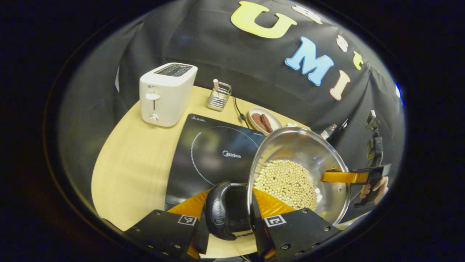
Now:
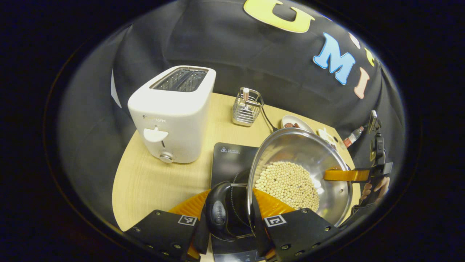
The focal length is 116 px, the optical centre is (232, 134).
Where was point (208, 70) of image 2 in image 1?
[192, 67]
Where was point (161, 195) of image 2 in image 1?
[143, 147]
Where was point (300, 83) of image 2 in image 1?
[271, 82]
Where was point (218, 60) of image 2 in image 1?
[203, 61]
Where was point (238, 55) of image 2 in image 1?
[219, 57]
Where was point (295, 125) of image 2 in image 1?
[263, 115]
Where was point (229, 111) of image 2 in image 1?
[206, 99]
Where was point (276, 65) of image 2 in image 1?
[250, 66]
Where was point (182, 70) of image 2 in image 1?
[175, 66]
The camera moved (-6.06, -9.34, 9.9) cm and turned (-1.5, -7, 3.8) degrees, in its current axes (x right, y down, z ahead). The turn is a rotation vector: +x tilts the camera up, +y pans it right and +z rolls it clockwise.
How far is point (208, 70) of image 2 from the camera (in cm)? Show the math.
Same point in image 1: (192, 67)
Lens distortion: too large to triangulate
Depth ≈ 24.6 cm
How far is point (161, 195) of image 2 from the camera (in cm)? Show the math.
Same point in image 1: (143, 147)
Lens distortion: too large to triangulate
Depth ≈ 17.5 cm
